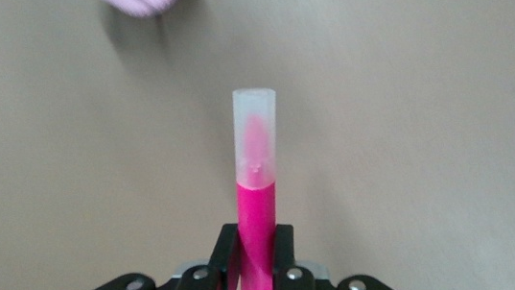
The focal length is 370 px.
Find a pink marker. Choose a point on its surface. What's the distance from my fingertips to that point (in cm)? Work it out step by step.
Where the fingertips would meet: pixel (257, 262), depth ~ 16.4 cm
Pink marker: pixel (253, 104), depth ~ 13.0 cm
Forward = object depth - fingertip depth = 13.0 - 16.4 = -3.4 cm
Right of the fingertips ~ 0.1 cm
Down from the fingertips ~ -6.9 cm
Distance = sqrt(forward**2 + right**2 + down**2) = sqrt((-3.4)**2 + 0.1**2 + (-6.9)**2) = 7.7 cm
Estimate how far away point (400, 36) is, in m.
0.275
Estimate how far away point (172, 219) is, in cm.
30.9
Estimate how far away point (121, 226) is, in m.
0.319
